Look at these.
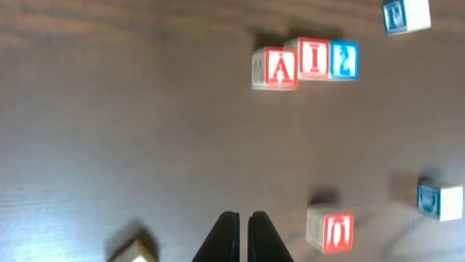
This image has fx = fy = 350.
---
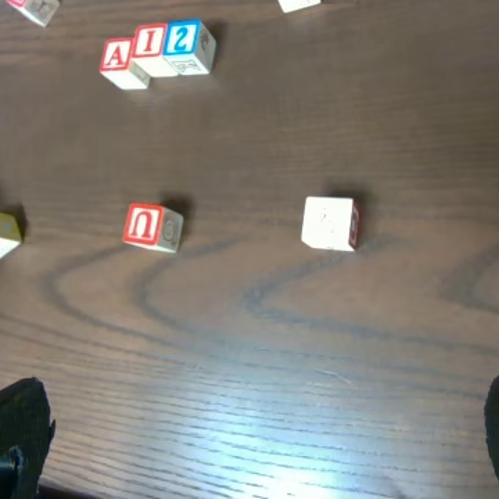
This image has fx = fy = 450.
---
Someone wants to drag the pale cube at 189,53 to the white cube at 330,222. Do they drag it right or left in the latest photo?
right
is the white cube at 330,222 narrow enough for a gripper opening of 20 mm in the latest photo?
no
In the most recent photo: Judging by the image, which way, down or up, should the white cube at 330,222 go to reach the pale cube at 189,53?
up
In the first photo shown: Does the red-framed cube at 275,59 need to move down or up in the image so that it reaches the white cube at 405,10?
up
